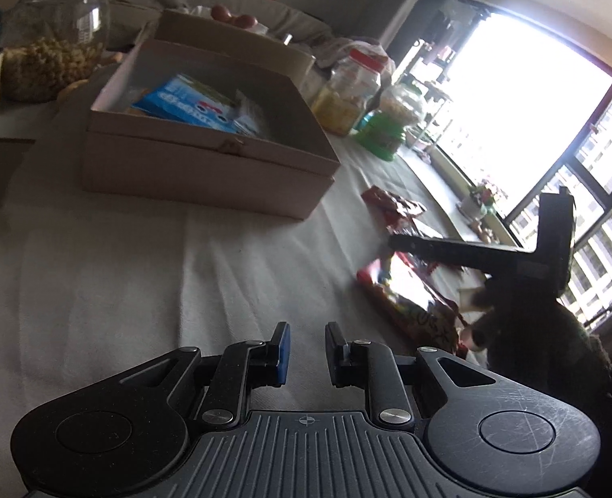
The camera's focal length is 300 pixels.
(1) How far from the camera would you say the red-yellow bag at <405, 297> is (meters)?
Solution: ~0.230 m
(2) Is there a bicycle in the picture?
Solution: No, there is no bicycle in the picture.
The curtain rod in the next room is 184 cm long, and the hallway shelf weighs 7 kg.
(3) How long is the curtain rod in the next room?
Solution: The curtain rod in the next room is 184 cm long.
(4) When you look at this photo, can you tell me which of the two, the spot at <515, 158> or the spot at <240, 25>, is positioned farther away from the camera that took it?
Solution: the spot at <515, 158>
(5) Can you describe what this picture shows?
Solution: A gripper's dark jaws reach over a cloth-covered table holding an open box, some shiny packets and several jars, with a bright window on the right.
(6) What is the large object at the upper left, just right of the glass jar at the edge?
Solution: It is an open box with a blue packet inside.
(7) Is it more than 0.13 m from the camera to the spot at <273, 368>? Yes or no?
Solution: no
